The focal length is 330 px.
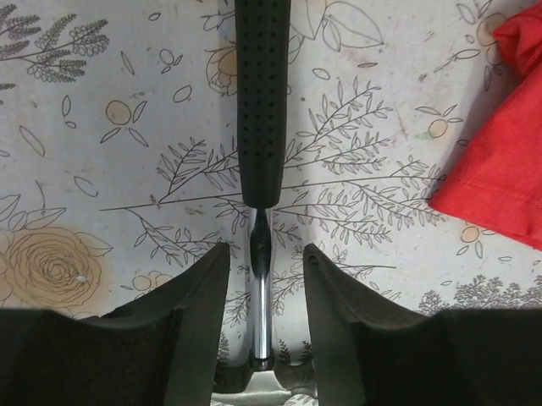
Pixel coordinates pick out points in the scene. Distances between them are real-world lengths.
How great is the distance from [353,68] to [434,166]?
5.8 centimetres

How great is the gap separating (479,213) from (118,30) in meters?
0.17

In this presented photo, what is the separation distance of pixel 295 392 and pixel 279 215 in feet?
0.31

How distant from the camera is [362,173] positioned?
144 mm

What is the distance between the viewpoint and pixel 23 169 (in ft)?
0.42

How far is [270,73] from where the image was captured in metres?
0.11

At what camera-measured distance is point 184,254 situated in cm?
14.8

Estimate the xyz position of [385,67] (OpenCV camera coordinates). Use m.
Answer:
(0.045, -0.056, 0.130)

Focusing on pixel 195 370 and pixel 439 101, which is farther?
pixel 439 101

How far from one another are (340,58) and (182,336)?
112 millimetres

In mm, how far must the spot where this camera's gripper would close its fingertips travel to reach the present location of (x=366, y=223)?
49

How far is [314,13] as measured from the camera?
0.12m

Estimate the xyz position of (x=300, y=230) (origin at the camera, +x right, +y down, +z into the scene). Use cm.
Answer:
(1.2, 1.0, 15.1)

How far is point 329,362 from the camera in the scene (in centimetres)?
8.1

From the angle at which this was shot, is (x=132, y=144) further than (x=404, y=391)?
Yes

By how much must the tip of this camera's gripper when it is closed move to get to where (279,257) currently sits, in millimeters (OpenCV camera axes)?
(7, 5, 5)

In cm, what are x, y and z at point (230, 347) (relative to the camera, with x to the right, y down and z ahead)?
(-2.2, 7.2, 16.9)

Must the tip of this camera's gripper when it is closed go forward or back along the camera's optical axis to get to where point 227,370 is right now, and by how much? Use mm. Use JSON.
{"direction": "forward", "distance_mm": 21}

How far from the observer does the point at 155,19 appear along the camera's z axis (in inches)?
4.56

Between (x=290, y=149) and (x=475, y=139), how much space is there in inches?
3.06

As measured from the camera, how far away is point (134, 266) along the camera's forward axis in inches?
5.81

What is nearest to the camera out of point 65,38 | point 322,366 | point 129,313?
point 129,313

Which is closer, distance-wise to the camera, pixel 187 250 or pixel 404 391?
pixel 404 391

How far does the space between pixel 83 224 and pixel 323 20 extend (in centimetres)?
12.6

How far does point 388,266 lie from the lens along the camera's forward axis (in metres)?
0.16

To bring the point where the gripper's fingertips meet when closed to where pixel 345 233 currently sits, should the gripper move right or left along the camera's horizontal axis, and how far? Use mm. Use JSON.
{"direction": "right", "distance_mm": 37}

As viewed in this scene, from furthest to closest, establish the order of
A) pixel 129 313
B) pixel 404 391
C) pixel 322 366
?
pixel 322 366 → pixel 129 313 → pixel 404 391
